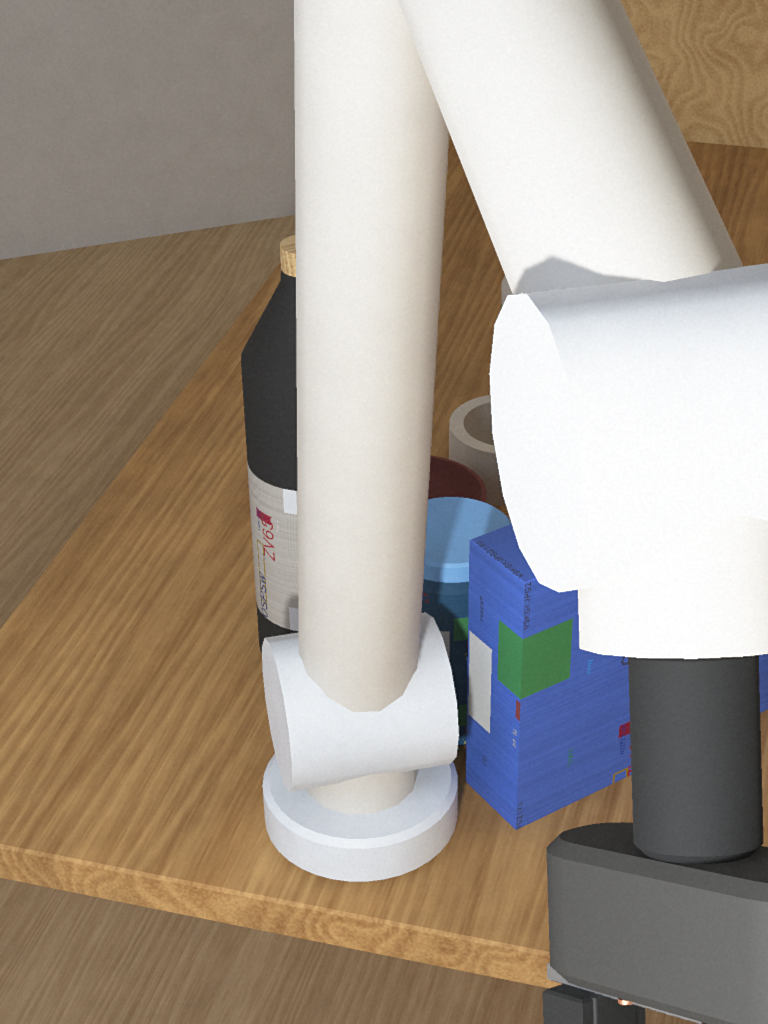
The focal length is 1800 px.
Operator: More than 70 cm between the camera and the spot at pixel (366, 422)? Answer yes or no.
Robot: Yes
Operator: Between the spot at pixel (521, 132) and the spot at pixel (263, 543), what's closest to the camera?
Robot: The spot at pixel (521, 132)
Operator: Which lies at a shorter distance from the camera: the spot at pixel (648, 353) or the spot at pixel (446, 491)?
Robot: The spot at pixel (648, 353)
